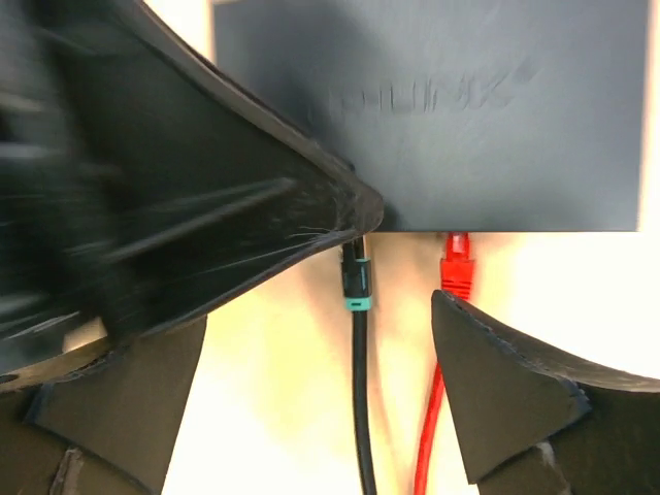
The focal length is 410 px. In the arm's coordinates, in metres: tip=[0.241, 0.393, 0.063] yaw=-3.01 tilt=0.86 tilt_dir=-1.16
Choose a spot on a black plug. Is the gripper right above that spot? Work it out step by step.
Black plug: at (356, 284)
Spot straight below the gripper: (338, 292)
Error right in the image: about 0.009 m
Error up in the image: about 0.004 m
Image right, in the arm's axes = (cos(yaw), sin(yaw)) = (cos(-3.01), sin(-3.01)) = (-0.991, -0.131)
Image up, in the arm's axes = (-sin(yaw), cos(yaw)) = (0.131, -0.991)
Move = error right * image right + error up * image up = 0.009 * (-0.991, -0.131) + 0.004 * (0.131, -0.991) = (-0.008, -0.005) m
Goal = tip + move = (0.241, 0.393) + (-0.008, -0.005) = (0.233, 0.388) m
Distance to move = sqrt((-0.008)^2 + (-0.005)^2) = 0.009 m
Lined up (within 0.02 m)? 0.009 < 0.02, so yes
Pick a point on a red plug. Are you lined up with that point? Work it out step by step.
Red plug: at (456, 266)
Spot straight below the gripper: (338, 292)
Error right in the image: about 0.048 m
Error up in the image: about 0.013 m
Image right, in the arm's axes = (cos(yaw), sin(yaw)) = (cos(-3.01), sin(-3.01)) = (-0.991, -0.131)
Image up, in the arm's axes = (-sin(yaw), cos(yaw)) = (0.131, -0.991)
Move = error right * image right + error up * image up = 0.048 * (-0.991, -0.131) + 0.013 * (0.131, -0.991) = (-0.046, -0.019) m
Goal = tip + move = (0.241, 0.393) + (-0.046, -0.019) = (0.195, 0.374) m
Distance to move = sqrt((-0.046)^2 + (-0.019)^2) = 0.050 m
Lined up (within 0.02 m)? 0.050 >= 0.02, so no
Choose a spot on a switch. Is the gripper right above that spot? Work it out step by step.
Switch: at (433, 114)
Spot straight below the gripper: (338, 292)
Error right in the image: about 0.041 m
Error up in the image: about 0.066 m
Image right, in the arm's axes = (cos(yaw), sin(yaw)) = (cos(-3.01), sin(-3.01)) = (-0.991, -0.131)
Image up, in the arm's axes = (-sin(yaw), cos(yaw)) = (0.131, -0.991)
Move = error right * image right + error up * image up = 0.041 * (-0.991, -0.131) + 0.066 * (0.131, -0.991) = (-0.032, -0.071) m
Goal = tip + move = (0.241, 0.393) + (-0.032, -0.071) = (0.209, 0.322) m
Distance to move = sqrt((-0.032)^2 + (-0.071)^2) = 0.078 m
Lined up (within 0.02 m)? 0.078 >= 0.02, so no
